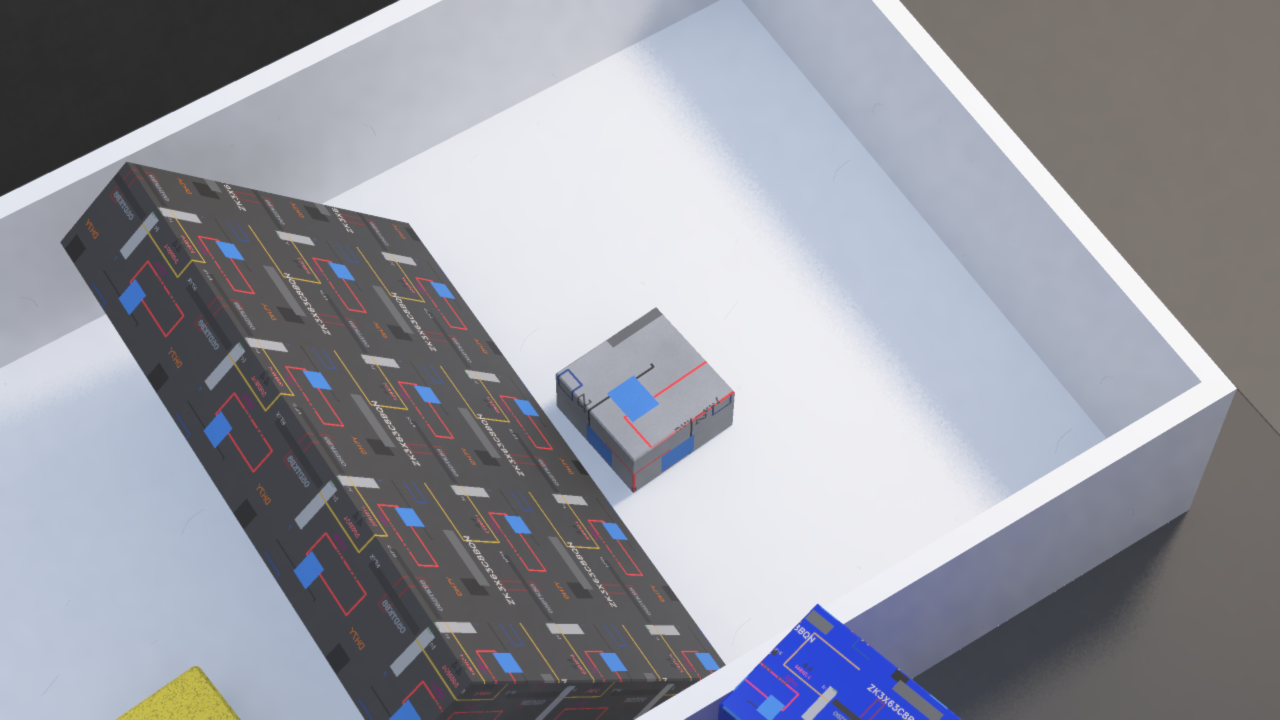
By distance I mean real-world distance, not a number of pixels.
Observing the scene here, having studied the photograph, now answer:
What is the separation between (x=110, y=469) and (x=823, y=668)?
44.4 centimetres

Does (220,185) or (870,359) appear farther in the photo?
(870,359)

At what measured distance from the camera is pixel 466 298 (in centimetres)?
140.4

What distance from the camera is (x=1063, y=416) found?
4.499 feet

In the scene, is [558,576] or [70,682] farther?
[70,682]

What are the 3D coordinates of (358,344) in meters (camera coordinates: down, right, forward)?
(-0.007, -0.129, 1.242)

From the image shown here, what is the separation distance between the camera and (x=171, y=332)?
1.190m

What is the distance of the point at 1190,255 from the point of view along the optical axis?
2.461 meters

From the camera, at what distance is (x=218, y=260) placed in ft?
3.954

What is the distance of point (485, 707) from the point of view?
3.652 ft

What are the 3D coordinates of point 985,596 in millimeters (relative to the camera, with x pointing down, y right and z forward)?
(111, 161, 1268)

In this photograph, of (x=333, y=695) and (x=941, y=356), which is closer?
(x=333, y=695)

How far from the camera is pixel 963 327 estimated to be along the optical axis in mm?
1398

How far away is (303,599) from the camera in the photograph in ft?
3.730

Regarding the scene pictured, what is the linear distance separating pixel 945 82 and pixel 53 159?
0.770 m

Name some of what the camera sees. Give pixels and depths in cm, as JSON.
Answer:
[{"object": "box", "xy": [384, 457], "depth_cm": 117.7}]

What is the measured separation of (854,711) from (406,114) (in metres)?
0.488

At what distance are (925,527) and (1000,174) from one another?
0.582 feet
